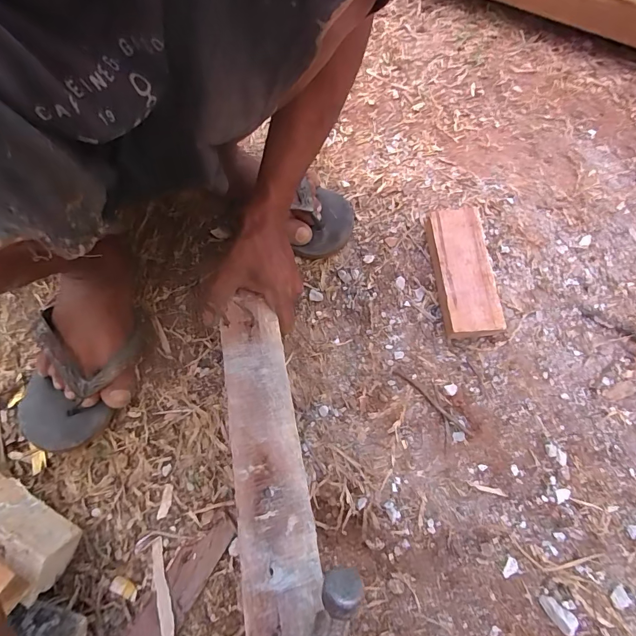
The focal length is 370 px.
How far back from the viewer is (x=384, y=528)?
1.188 ft

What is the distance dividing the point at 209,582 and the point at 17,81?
40.6cm

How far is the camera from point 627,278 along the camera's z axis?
16.79 inches

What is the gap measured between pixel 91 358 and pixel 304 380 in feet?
0.752

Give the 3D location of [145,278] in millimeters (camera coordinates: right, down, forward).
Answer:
(-220, -53, 492)

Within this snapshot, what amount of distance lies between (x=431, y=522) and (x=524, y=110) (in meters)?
0.586

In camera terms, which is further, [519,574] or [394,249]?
[394,249]

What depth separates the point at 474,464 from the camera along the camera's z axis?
36.6cm

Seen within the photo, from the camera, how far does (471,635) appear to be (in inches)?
12.89

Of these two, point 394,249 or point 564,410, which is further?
point 394,249

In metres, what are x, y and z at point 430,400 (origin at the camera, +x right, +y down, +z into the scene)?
(0.120, 0.086, 0.389)

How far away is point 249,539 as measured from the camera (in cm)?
28.1

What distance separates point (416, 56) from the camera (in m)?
0.604

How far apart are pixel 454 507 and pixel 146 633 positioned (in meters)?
0.299

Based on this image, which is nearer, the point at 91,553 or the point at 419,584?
the point at 419,584

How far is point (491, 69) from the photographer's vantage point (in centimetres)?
57.4

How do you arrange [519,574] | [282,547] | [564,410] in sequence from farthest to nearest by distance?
[564,410], [519,574], [282,547]

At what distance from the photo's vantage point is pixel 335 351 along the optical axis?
0.428 metres

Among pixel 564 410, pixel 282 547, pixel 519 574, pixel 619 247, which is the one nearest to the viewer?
pixel 282 547

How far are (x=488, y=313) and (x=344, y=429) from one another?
19.6cm

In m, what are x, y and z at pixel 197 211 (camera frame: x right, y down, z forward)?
(-0.163, -0.147, 0.516)

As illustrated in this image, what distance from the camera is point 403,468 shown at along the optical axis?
370 millimetres

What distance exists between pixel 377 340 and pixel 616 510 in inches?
10.77
